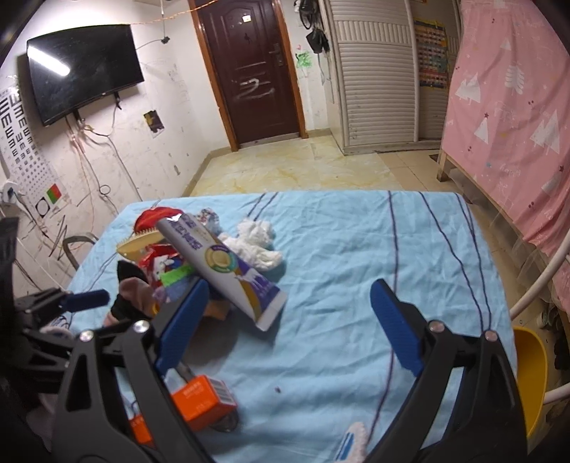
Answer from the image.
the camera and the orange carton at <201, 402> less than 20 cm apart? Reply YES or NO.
YES.
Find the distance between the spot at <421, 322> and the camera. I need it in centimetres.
7 cm.
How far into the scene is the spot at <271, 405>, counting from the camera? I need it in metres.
0.11 m.
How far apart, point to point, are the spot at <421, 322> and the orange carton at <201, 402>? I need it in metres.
0.12 m.
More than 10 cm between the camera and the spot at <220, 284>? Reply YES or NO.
YES.
